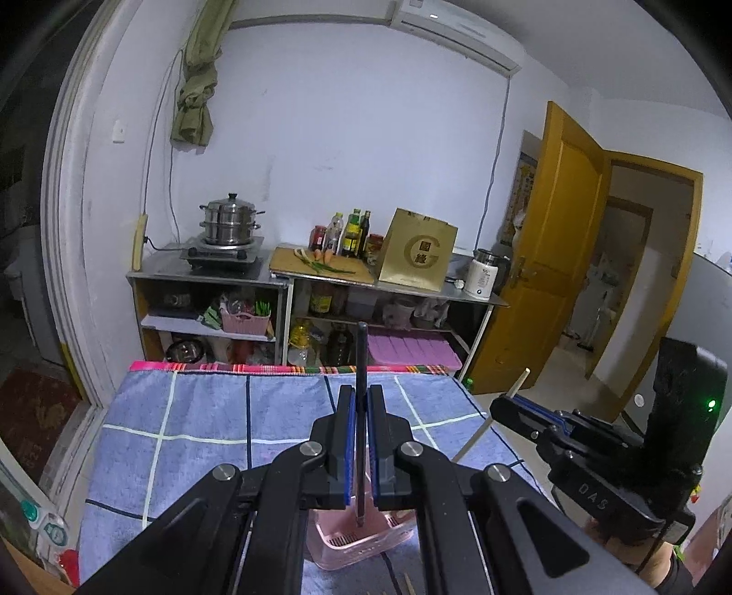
Estimate the camera's range to the spot at pixel [287, 273]. 1.071 meters
What's the straight distance from the spot at pixel [410, 384] over to the spot at pixel [402, 234]? 0.706 meters
What's the camera's distance to the spot at pixel [410, 384]? 0.628 meters
